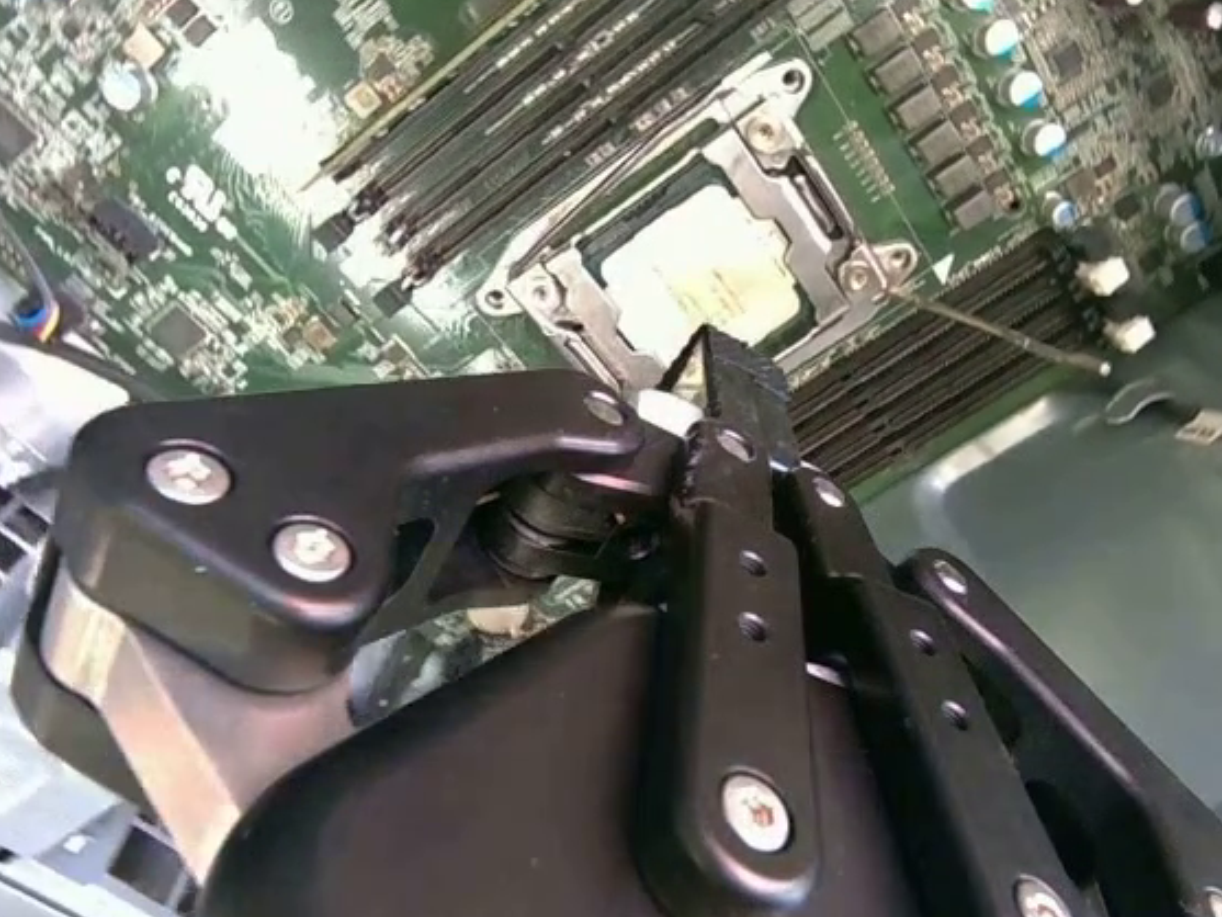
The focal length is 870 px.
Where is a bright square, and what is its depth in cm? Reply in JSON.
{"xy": [703, 273], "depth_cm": 22.6}
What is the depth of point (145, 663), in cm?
6.7
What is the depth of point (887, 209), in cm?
22.9
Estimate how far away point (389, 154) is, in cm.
21.2
